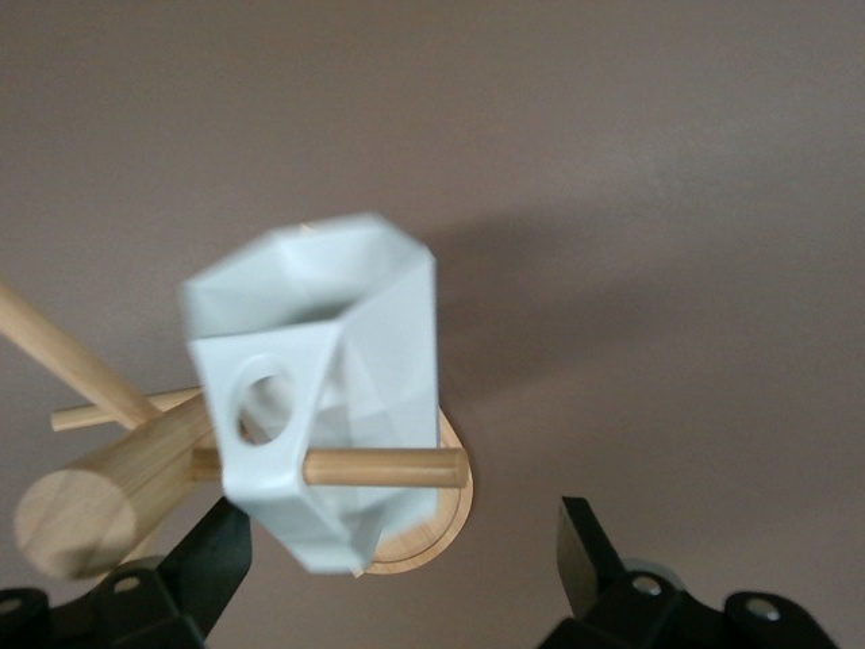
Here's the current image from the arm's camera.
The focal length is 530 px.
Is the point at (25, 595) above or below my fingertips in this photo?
below
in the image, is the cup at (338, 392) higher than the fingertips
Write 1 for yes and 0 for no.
1
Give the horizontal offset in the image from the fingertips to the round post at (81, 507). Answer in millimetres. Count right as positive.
-70
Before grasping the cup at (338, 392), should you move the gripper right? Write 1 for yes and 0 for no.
0
